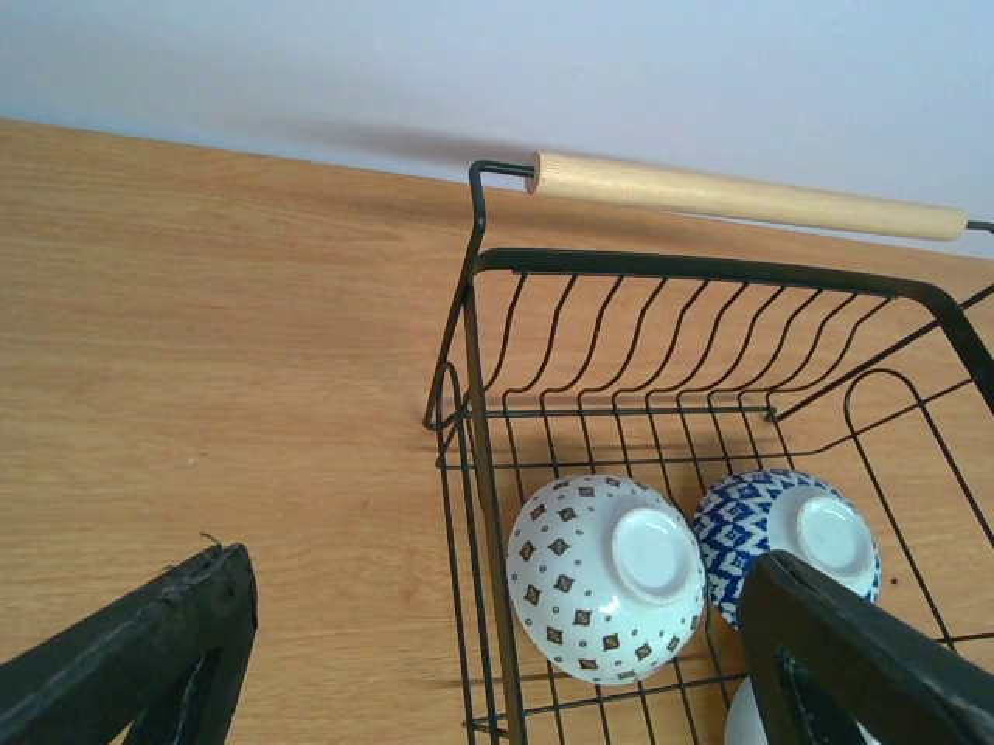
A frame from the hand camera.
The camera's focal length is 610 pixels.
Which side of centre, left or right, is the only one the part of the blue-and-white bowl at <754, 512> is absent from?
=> left
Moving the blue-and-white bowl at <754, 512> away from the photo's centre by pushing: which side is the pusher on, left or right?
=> left
